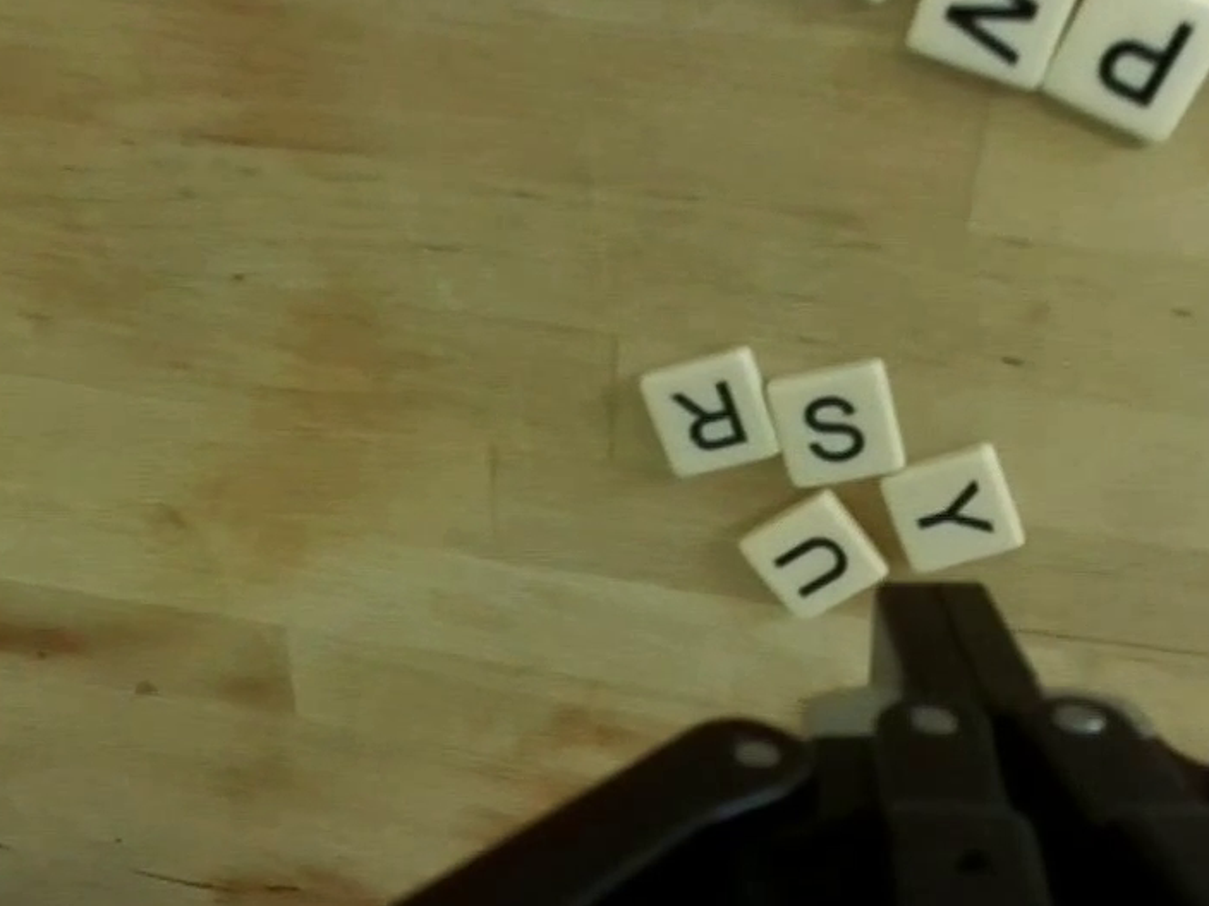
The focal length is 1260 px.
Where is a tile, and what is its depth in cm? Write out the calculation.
Pixel: (1149, 31)
Endpoints: (1075, 16), (1202, 79)
Span in pixels = √((1202 - 1075)² + (79 - 16)²) = 142 px
Actual span ≈ 1.9 cm
Distance from the camera = focal length × actual span / span in pixels = 1260 × 1.9 / 142 = 16.9 cm
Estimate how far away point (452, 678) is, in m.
0.244
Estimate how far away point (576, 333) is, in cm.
20.3
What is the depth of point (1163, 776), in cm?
11.7
